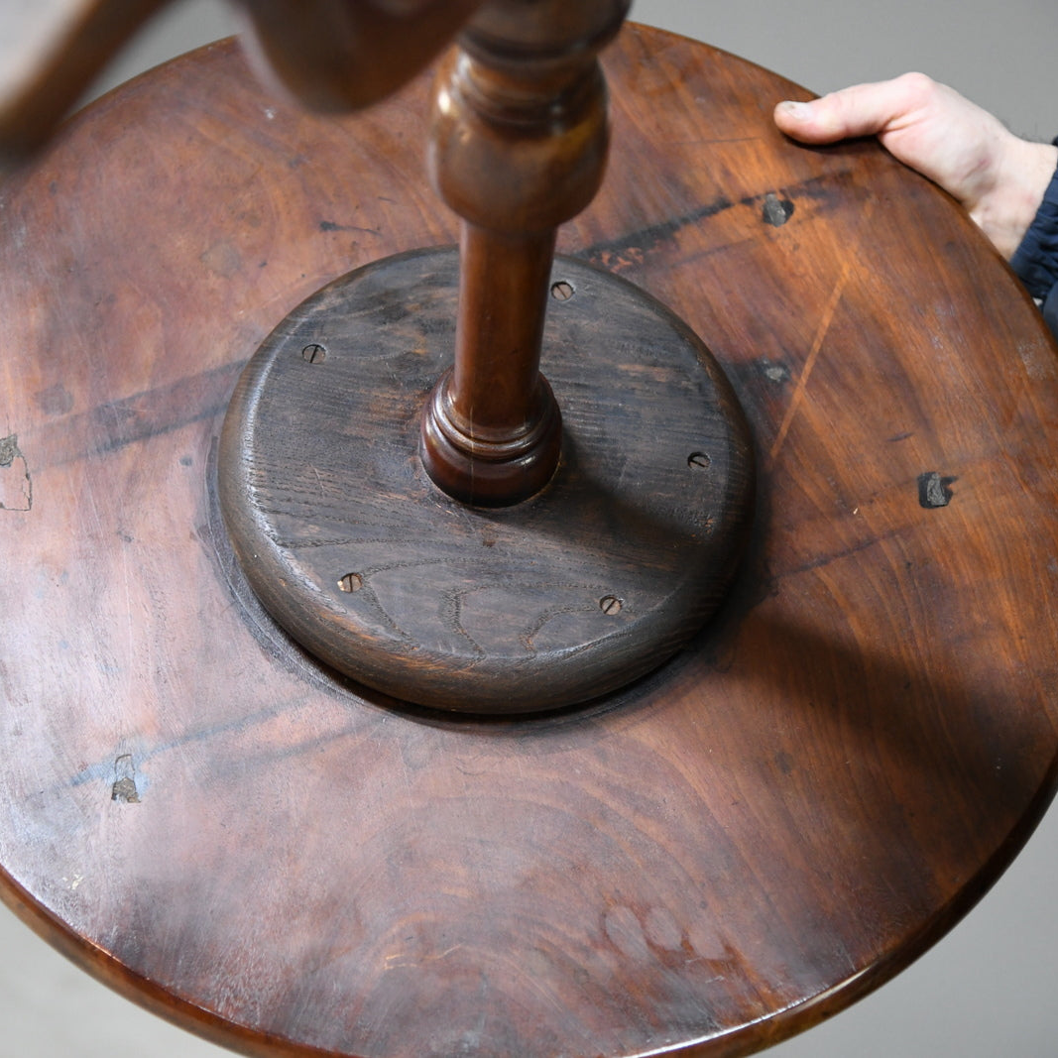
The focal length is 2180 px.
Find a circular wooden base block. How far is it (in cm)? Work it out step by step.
Pixel: (482, 562)
Edges: (220, 467), (749, 519)
Apparent size = sqrt((749 - 220)^2 + (519 - 467)^2) = 532 px
Actual size: about 21.3 cm
Depth = focal length * actual size / apparent size = 2180 * 21.3 / 532 = 87.3 cm
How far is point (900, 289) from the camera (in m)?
0.947
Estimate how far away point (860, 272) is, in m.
0.951
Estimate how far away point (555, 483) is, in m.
0.885
